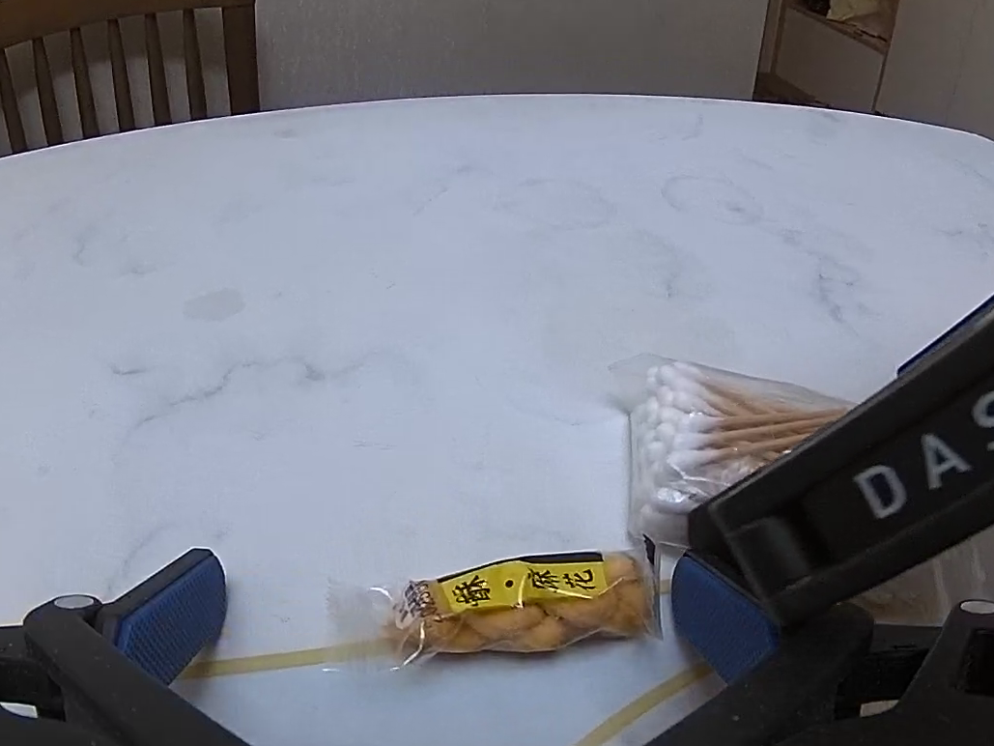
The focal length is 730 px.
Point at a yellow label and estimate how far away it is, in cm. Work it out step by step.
Location: (535, 579)
Edges: (406, 596), (606, 571)
Size in pixels = √((606 − 406)² + (596 − 571)²) = 202 px
Physical size ≈ 4.0 cm
Depth = focal length × physical size / size in pixels = 730 × 4.0 / 202 = 14.5 cm
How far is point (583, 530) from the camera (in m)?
0.170
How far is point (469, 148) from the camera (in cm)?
32.7
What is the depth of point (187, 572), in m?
0.124
